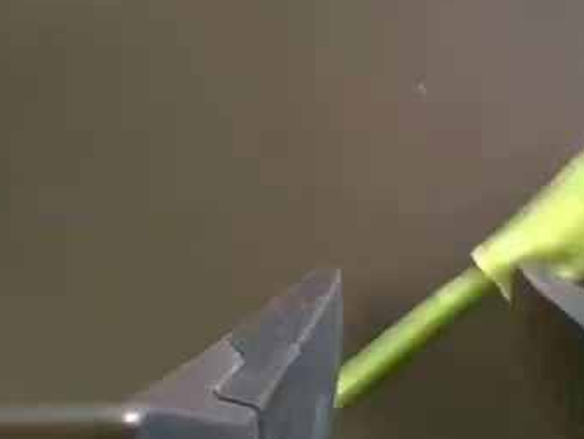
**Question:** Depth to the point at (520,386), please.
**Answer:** About 10.4 centimetres.

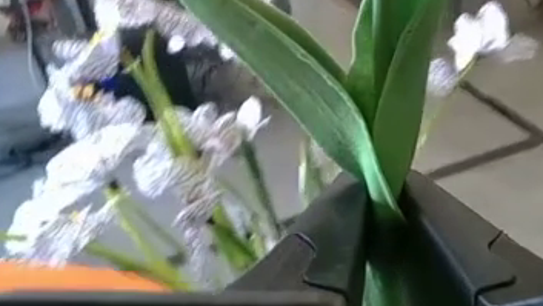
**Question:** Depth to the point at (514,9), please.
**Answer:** About 345.9 centimetres.

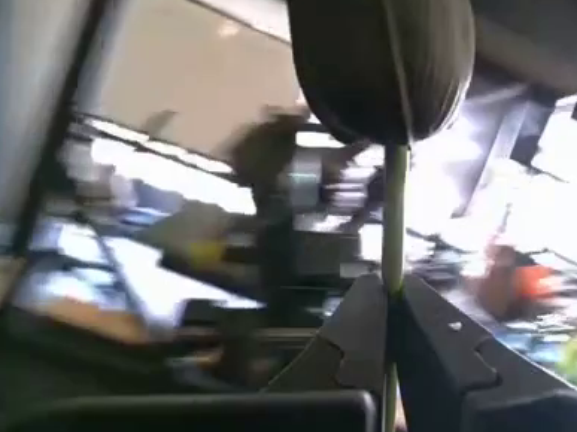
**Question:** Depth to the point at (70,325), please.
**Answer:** About 70.3 centimetres.

